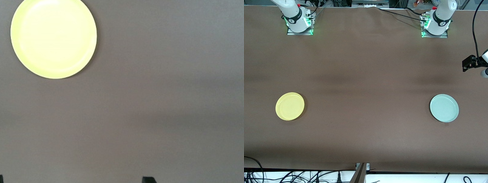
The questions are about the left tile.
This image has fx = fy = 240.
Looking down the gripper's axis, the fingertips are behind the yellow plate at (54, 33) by 37 centimeters.
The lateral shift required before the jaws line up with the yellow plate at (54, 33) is 7 centimeters to the left.
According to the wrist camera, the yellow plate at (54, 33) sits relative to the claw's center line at 16 centimeters up.
